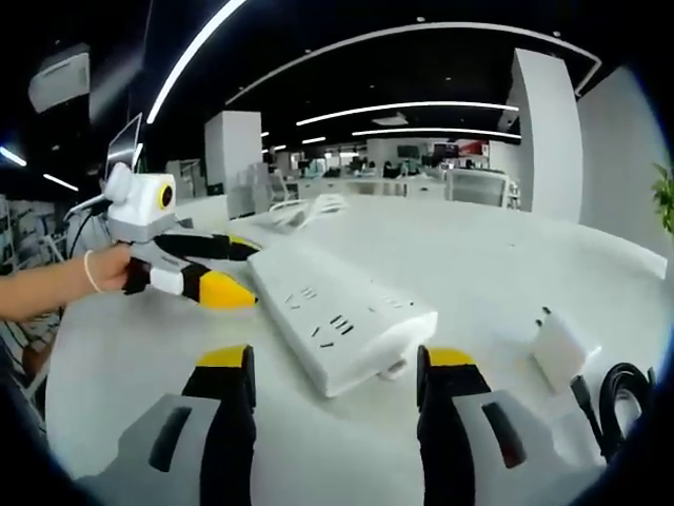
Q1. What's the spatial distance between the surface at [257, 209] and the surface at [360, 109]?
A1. 316.7 cm or so.

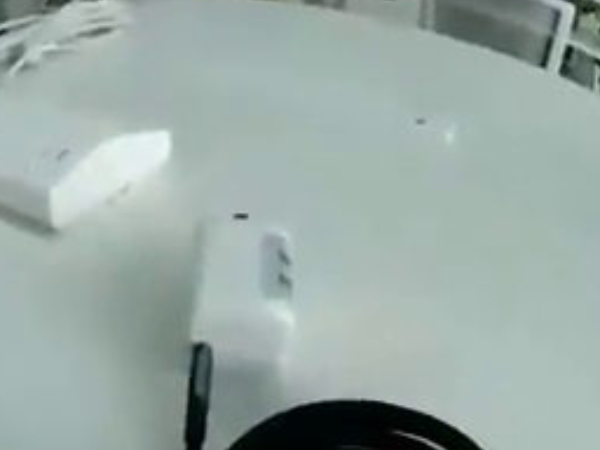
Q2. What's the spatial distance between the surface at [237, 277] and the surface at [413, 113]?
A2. 32.2 cm or so.

